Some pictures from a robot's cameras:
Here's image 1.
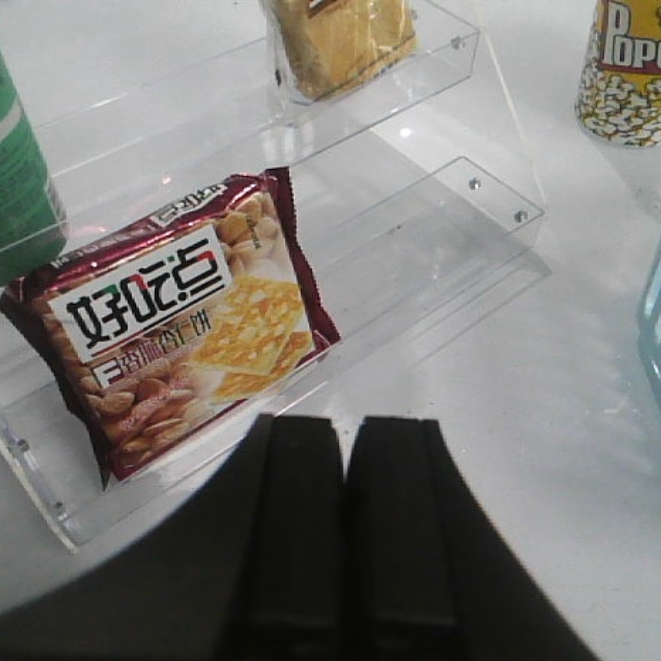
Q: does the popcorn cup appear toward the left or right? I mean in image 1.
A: Right.
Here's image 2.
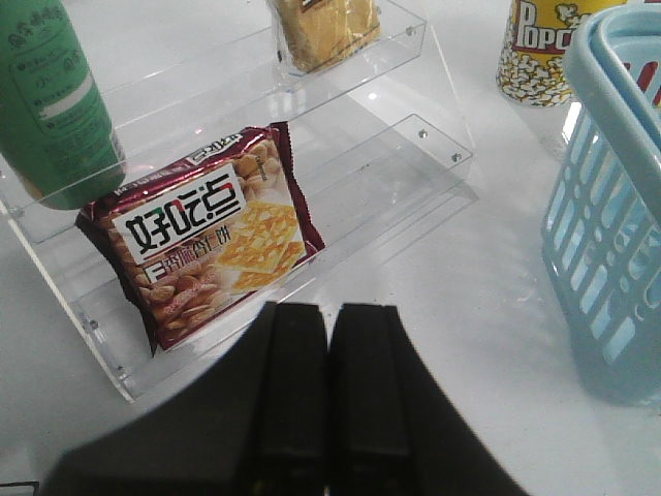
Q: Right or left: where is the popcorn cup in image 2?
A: Right.
